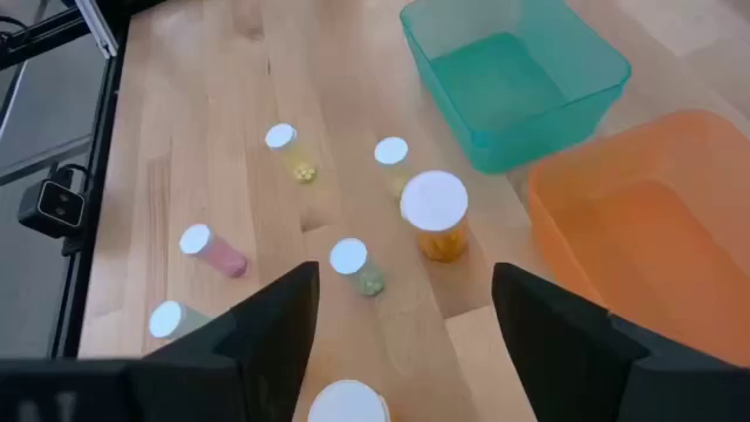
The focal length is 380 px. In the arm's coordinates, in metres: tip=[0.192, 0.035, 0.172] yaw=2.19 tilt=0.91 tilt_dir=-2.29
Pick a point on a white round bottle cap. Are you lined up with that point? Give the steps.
White round bottle cap: at (391, 148)
Going straight down, the gripper lands at: (461, 366)
Offset right in the image ≈ -0.031 m
Offset up in the image ≈ 0.149 m
Image right, in the arm's axes = (cos(yaw), sin(yaw)) = (cos(2.19), sin(2.19)) = (-0.580, 0.814)
Image up, in the arm's axes = (-sin(yaw), cos(yaw)) = (-0.814, -0.580)
Move = offset right × image right + offset up × image up = -0.031 × (-0.580, 0.814) + 0.149 × (-0.814, -0.580) = (-0.103, -0.112) m
New position = tip + move = (0.192, 0.035) + (-0.103, -0.112) = (0.089, -0.077) m
Distance to move = √((-0.103)² + (-0.112)²) = 0.152 m
Lined up (within 0.02 m)? 0.152 ≥ 0.02, so no
